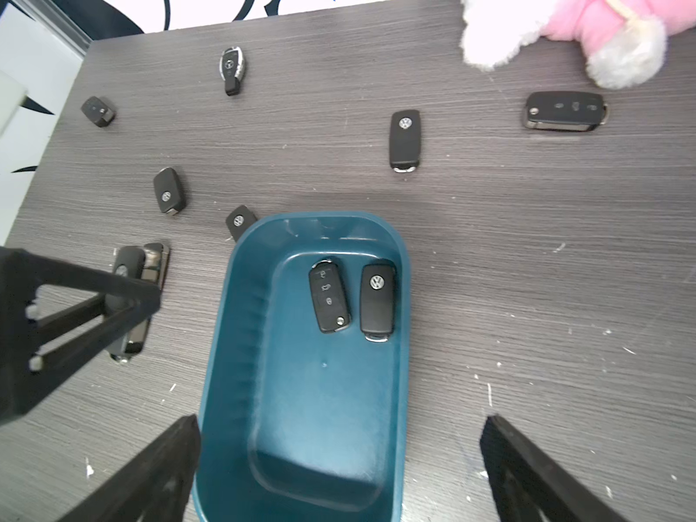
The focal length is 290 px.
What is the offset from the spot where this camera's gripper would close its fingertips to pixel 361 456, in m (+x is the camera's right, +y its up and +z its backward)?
(0.011, -0.111, -0.165)

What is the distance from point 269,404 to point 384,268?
0.562ft

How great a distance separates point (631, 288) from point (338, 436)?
27.8 centimetres

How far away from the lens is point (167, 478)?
0.255 ft

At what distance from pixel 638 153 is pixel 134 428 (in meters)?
0.583

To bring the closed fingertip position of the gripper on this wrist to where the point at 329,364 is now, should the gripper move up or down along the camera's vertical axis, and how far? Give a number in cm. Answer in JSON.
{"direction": "down", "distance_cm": 4.4}

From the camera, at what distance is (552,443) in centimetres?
22.9

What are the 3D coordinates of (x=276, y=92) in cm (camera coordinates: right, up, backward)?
(-10.1, 22.2, -41.6)

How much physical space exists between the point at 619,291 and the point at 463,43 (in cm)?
28.6

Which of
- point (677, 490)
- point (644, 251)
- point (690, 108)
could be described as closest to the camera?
point (677, 490)

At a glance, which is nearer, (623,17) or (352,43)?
(623,17)

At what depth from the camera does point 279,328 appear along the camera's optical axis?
1.023 ft

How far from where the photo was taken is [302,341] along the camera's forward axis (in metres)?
0.302

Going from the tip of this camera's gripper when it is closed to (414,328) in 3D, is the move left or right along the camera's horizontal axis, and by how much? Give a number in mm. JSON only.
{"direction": "right", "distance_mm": 62}

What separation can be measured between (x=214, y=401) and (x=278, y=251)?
14.1 centimetres

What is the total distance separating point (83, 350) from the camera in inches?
5.60

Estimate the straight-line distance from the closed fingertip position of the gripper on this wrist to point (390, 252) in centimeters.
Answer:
19.6

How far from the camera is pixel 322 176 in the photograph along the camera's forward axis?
356 millimetres

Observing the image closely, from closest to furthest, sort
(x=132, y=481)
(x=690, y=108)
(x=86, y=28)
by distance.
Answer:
(x=132, y=481)
(x=690, y=108)
(x=86, y=28)

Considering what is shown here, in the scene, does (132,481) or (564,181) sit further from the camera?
(564,181)

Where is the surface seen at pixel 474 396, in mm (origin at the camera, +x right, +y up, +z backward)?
(110, -109, -252)

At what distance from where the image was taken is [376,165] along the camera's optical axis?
33.9 cm

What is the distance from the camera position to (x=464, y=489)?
0.776ft

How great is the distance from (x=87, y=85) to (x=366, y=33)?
548 millimetres

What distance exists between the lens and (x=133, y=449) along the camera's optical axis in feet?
1.076

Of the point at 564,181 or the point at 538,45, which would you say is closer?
the point at 564,181

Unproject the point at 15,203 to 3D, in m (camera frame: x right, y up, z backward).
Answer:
(-0.596, 0.096, -0.526)
